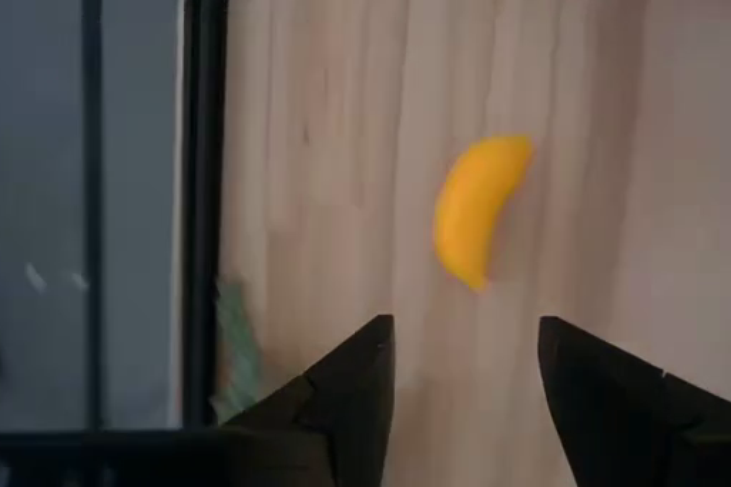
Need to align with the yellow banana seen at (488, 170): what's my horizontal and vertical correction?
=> The sideways and vertical offset from the gripper's axis to the yellow banana is 1 inch to the right and 1 inch up.
